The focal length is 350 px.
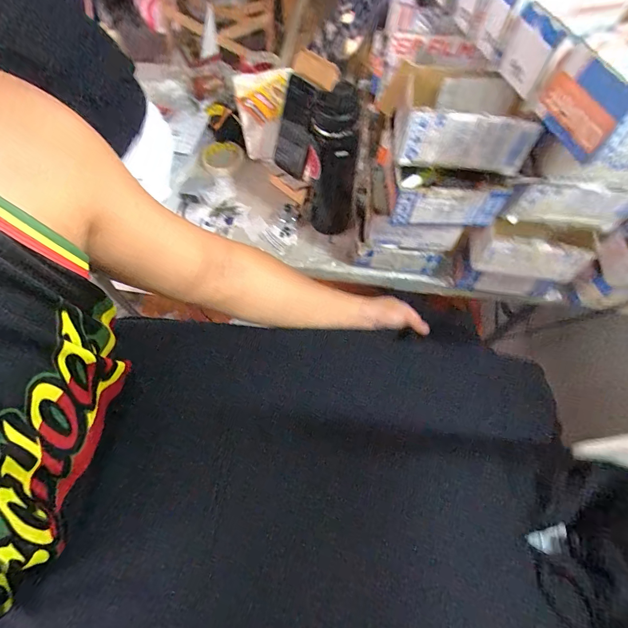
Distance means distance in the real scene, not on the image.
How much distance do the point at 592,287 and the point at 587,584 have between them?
45.4cm

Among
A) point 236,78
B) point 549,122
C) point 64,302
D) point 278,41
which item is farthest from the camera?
point 278,41

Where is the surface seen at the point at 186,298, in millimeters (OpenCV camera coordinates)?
(-143, -18, 394)

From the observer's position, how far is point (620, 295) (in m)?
0.60

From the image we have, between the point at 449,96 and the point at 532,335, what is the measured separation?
0.52m

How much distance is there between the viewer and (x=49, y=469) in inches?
10.98

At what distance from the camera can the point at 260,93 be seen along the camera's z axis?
0.74 meters

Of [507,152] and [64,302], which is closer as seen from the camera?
[64,302]

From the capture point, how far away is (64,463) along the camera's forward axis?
30.0 centimetres

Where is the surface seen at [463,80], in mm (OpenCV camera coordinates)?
(191, -298, 450)

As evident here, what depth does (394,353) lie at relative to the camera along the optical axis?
0.50 meters

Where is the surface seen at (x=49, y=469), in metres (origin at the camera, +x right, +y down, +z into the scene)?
(-0.211, 0.124, 0.281)

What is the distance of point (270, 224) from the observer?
0.76m

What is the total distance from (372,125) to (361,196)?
0.14 meters

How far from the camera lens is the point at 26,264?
0.21 meters

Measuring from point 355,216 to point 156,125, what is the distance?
21.22 inches

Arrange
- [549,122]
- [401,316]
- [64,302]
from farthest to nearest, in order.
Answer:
[401,316], [549,122], [64,302]

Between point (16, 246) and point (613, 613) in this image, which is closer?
point (16, 246)

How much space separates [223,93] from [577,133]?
0.90 meters

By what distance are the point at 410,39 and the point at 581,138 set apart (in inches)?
10.85

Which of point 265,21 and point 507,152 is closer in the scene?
point 507,152

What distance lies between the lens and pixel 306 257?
715 mm

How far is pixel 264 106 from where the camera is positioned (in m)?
0.72
